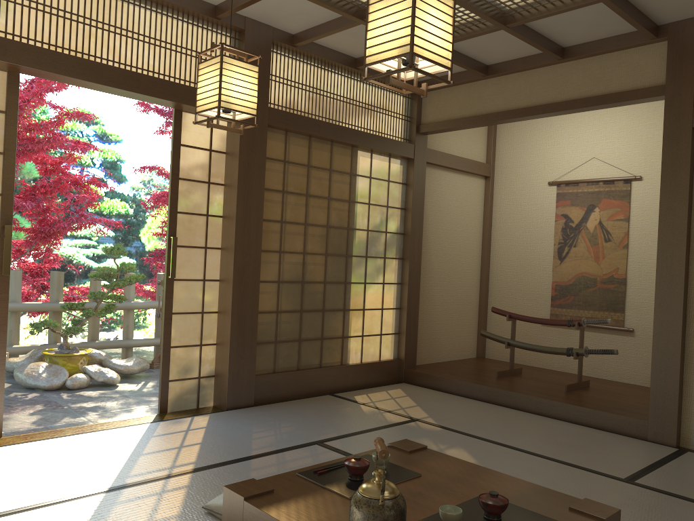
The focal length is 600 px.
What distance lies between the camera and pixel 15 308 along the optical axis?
19.6 feet

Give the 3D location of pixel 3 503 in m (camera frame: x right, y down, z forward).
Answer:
(-1.56, 1.10, 2.73)

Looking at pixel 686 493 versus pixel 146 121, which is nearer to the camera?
pixel 686 493

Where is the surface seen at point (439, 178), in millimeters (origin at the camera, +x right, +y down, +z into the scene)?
(982, -867, 6383)

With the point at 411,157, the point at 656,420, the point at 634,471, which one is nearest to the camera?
the point at 634,471

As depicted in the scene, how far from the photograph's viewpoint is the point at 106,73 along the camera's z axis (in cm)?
386

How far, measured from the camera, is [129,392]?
5.43 metres

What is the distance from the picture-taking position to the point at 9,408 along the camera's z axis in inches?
185

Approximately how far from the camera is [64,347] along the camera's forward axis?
5897 mm

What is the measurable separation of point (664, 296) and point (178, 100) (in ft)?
12.1

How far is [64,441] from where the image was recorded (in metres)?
3.64

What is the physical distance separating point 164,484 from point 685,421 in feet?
11.4

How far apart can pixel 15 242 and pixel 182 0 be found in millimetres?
4619

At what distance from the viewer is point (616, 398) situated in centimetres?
507

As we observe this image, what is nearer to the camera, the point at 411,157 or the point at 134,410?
the point at 134,410

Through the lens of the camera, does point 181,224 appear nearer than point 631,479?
No

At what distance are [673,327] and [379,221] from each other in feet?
8.75

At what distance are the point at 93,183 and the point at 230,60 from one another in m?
5.25

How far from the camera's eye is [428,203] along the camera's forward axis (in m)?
6.27

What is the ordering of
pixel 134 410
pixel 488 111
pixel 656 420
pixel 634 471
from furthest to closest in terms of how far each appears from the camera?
pixel 488 111 → pixel 134 410 → pixel 656 420 → pixel 634 471

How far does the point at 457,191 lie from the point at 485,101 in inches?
52.0

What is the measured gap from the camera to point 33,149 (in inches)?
257

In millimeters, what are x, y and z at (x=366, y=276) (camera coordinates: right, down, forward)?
(190, 151, 5702)
